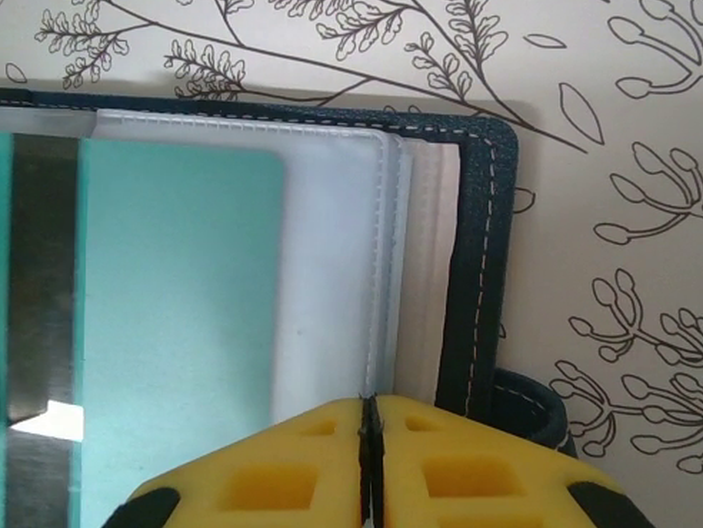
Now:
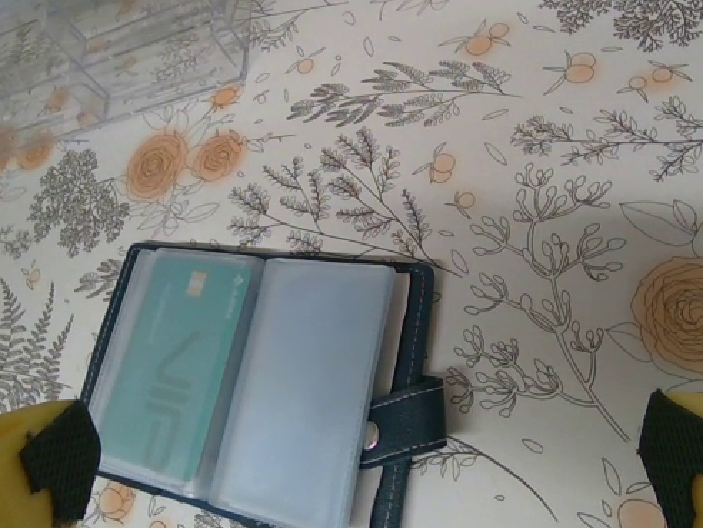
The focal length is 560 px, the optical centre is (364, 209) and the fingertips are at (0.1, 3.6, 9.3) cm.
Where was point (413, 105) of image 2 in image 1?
out of view
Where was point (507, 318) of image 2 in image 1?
out of view
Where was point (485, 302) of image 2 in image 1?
[647, 215]
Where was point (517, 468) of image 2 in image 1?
out of view
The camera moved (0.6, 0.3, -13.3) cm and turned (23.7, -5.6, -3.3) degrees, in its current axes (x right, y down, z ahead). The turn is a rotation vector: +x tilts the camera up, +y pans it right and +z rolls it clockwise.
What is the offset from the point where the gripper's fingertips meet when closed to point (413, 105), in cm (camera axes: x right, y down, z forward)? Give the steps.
In image 1: out of view, so can't triangulate
Depth ≈ 25.3 cm
Right of the camera = (x - centre x) × depth / focal length = (413 - 364) × 25.3 / 560 = 2.2 cm
Down from the camera = (y - centre y) × depth / focal length = (105 - 209) × 25.3 / 560 = -4.7 cm
Offset = (right, down, depth) - fingertips = (2.2, -4.7, 25.3) - (0.1, 3.6, 9.3) = (2.1, -8.3, 16.0) cm
Between the fingers? no
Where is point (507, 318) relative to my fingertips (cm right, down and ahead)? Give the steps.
In image 1: out of view, so can't triangulate
Depth ≈ 20.1 cm
Right of the camera = (x - centre x) × depth / focal length = (507 - 364) × 20.1 / 560 = 5.1 cm
Down from the camera = (y - centre y) × depth / focal length = (318 - 209) × 20.1 / 560 = 3.9 cm
Offset = (right, down, depth) - fingertips = (5.1, 3.9, 20.1) - (0.1, 3.6, 9.3) = (5.0, 0.3, 10.8) cm
Between the fingers? no
